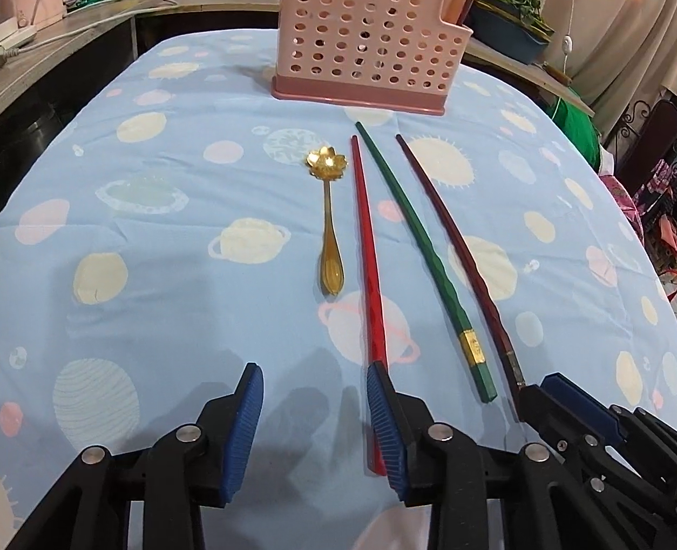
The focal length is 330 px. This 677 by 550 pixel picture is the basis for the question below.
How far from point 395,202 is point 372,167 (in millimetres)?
39

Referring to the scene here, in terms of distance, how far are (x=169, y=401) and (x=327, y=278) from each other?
99mm

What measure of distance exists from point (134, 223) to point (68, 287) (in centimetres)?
5.7

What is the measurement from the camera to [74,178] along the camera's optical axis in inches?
7.26

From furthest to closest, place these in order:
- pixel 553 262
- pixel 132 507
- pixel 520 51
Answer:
pixel 520 51 > pixel 553 262 > pixel 132 507

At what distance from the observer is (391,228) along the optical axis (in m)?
0.207

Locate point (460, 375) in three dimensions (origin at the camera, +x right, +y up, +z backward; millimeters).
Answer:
(64, -51, -159)

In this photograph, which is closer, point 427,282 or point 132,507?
point 132,507

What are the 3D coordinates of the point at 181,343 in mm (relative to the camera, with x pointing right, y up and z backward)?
(-73, -32, -141)

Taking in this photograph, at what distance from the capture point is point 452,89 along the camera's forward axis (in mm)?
387

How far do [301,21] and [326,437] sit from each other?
0.995ft

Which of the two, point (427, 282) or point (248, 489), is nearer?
point (248, 489)

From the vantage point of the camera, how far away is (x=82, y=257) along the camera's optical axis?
152 millimetres

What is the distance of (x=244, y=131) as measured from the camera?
242 millimetres

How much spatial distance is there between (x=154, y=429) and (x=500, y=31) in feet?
3.112

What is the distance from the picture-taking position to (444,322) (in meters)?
0.175

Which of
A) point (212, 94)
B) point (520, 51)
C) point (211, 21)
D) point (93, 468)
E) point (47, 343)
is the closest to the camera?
point (93, 468)

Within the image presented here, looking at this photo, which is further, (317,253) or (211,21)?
(211,21)

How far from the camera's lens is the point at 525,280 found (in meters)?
0.207

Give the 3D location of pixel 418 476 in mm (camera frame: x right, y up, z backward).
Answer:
(20, -47, -67)

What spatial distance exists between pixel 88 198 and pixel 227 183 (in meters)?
0.102

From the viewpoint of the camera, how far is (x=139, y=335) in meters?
0.137

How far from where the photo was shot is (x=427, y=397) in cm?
14.9
